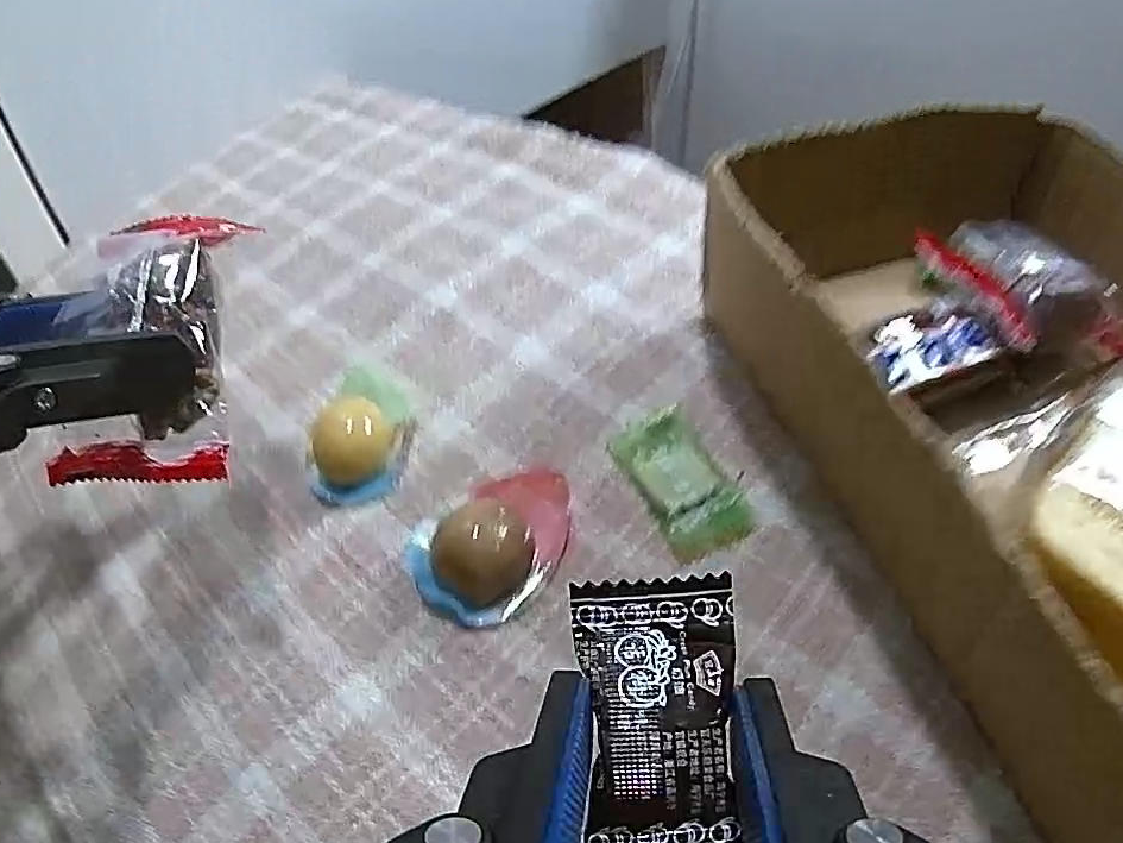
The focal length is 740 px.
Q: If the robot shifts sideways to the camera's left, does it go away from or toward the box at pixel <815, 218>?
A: Away from
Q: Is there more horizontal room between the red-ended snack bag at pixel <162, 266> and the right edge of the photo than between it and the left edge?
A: Yes
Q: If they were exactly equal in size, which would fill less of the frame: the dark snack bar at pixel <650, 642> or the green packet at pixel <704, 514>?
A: The green packet
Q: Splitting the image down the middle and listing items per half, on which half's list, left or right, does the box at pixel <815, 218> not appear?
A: Left
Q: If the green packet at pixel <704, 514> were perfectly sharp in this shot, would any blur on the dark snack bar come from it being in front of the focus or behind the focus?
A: In front of the focus
